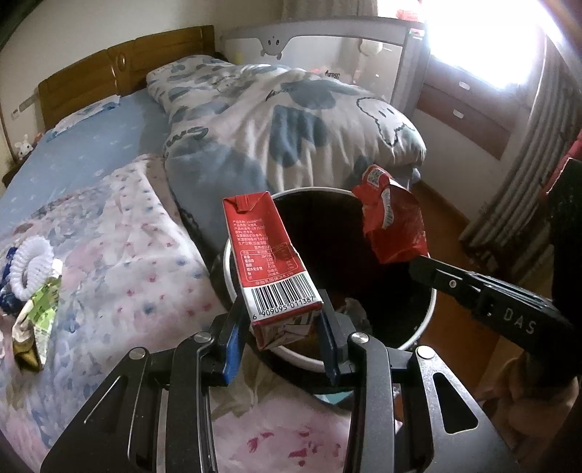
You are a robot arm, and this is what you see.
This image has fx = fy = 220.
measured depth of pixel <409, 249>: 14.3 centimetres
distance to pixel <141, 269> minus distance to pixel <281, 297>: 9.5 centimetres
camera range to pixel <466, 282>: 9.6 centimetres
